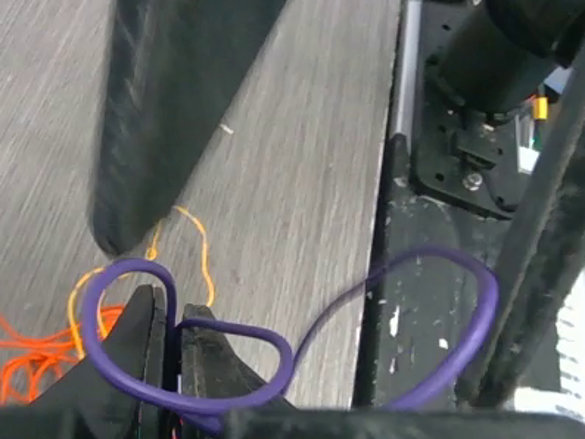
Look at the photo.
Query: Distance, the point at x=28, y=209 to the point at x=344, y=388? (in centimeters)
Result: 17.5cm.
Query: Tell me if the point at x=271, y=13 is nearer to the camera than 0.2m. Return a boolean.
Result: True
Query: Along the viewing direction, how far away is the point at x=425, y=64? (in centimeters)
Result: 44.8cm.
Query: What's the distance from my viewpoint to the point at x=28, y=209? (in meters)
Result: 0.292m.
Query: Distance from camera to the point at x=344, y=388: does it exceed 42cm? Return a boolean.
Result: False
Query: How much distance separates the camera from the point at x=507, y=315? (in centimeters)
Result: 8.1cm.
